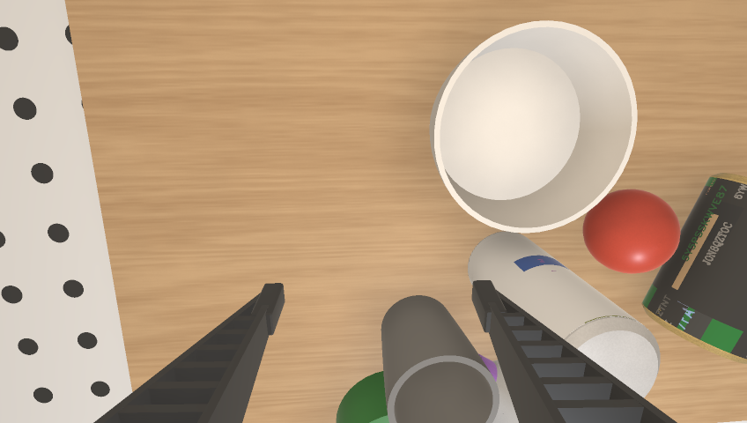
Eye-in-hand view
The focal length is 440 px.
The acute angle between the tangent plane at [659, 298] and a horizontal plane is 84 degrees.
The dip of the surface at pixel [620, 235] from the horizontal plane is 47 degrees.
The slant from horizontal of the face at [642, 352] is 0 degrees.
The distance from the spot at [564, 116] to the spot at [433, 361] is 18.2 cm.
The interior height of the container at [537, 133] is 4.4 cm.
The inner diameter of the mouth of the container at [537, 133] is 11.3 cm.
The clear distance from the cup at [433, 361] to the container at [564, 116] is 6.9 cm.
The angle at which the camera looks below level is 74 degrees.
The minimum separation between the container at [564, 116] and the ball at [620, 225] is 1.9 cm.
